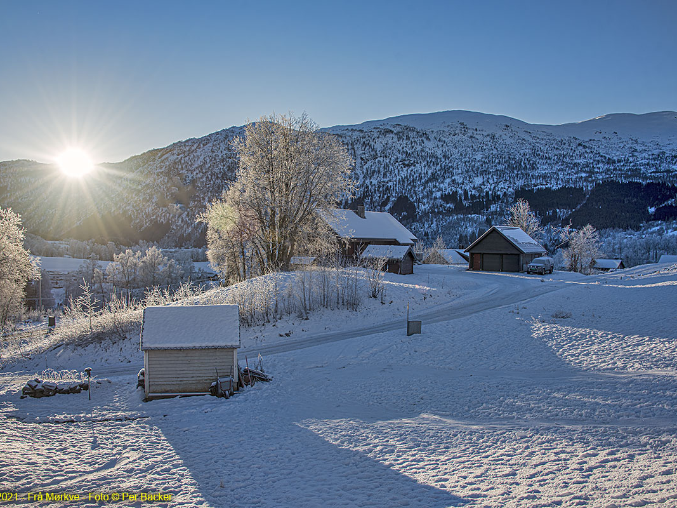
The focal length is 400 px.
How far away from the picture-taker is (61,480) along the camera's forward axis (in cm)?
739

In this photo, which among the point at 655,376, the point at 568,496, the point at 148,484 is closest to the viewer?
the point at 568,496

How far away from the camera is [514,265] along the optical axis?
4520 cm

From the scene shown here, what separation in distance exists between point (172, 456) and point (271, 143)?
26197 mm

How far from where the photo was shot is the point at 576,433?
8.46 metres

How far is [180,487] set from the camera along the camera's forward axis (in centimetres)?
714

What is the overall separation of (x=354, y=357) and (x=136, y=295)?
56750 millimetres

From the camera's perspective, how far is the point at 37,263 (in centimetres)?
4222

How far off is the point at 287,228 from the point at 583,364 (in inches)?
893

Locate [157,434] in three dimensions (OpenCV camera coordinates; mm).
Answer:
(-4523, 4481, 10018)

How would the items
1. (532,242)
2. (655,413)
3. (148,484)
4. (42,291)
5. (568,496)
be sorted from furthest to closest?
1. (42,291)
2. (532,242)
3. (655,413)
4. (148,484)
5. (568,496)

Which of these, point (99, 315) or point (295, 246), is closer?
point (99, 315)

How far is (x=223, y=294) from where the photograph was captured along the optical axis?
2522 cm

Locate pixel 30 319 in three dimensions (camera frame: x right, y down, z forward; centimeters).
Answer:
(-3188, 673, 4175)

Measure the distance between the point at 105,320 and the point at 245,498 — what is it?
18.8 metres

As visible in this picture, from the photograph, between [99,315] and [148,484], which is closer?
[148,484]

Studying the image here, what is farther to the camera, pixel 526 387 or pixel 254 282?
pixel 254 282

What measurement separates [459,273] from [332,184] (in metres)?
19.3

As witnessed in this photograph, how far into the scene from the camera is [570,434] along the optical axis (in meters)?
8.41

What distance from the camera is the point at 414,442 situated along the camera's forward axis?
8815 millimetres

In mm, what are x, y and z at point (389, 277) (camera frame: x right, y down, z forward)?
(4496, 2040, 35400)

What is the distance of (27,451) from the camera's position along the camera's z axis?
8.68 m

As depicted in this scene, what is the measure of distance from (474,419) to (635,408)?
371 centimetres
